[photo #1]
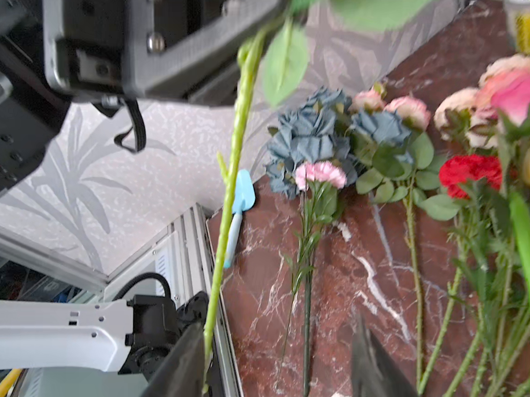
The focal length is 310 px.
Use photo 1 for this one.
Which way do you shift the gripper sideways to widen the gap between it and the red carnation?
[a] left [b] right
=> [a]
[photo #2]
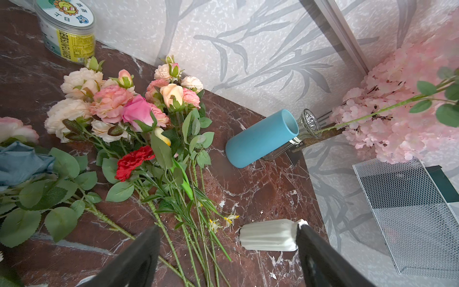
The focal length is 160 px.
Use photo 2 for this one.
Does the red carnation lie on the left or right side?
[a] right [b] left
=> [b]
